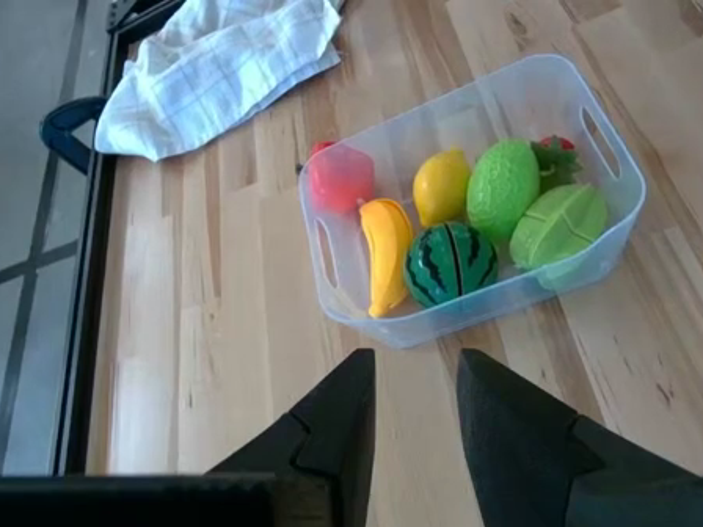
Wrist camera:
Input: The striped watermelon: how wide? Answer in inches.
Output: 2.4 inches
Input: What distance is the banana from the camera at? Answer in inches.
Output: 13.9 inches
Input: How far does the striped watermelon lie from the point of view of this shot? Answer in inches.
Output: 12.8 inches
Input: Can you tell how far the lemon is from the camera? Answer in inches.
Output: 14.1 inches
